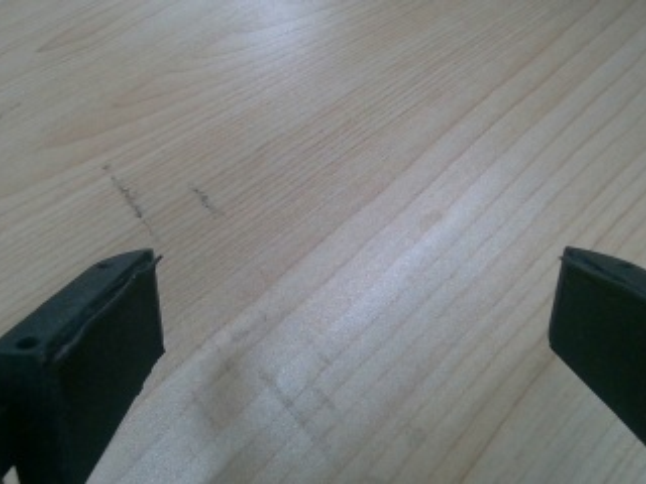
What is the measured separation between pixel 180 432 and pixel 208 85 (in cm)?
13.3

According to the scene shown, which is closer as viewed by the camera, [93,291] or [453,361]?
[93,291]

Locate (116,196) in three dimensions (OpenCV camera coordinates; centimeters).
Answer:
(-7.5, -1.6, 15.6)

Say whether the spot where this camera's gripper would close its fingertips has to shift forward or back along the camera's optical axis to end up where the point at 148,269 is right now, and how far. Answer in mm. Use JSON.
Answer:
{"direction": "back", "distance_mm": 27}

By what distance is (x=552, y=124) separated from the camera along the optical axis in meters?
0.17

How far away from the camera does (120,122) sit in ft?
0.56

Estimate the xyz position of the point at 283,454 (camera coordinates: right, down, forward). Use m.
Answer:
(-0.011, 0.058, 0.117)

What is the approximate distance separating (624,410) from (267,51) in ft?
0.58

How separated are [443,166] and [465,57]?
59 mm

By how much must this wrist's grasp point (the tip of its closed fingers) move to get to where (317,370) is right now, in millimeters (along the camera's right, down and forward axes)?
(-7, 30, 14)

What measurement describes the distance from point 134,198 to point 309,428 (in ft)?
0.33

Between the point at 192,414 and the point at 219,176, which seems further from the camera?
the point at 219,176

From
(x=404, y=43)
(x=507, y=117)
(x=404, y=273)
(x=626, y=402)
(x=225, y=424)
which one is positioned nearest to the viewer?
(x=626, y=402)

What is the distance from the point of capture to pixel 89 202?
155mm

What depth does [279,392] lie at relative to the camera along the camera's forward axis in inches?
4.91

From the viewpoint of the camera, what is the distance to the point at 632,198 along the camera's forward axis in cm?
15.3

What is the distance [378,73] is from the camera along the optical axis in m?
0.18

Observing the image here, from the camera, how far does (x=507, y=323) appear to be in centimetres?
13.4

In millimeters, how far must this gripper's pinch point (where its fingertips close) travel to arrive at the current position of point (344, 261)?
30

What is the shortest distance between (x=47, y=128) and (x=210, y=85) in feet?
0.22

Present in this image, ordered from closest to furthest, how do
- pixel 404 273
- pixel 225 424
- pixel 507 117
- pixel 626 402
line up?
pixel 626 402 → pixel 225 424 → pixel 404 273 → pixel 507 117

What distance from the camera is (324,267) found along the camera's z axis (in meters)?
0.14

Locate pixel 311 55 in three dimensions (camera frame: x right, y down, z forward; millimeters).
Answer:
(-5, -80, 188)

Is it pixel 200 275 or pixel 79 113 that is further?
pixel 79 113

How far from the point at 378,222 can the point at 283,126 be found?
55mm

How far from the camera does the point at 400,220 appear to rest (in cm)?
15.0

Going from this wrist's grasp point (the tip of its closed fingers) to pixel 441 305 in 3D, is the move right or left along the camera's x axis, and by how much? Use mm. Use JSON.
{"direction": "right", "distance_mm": 31}
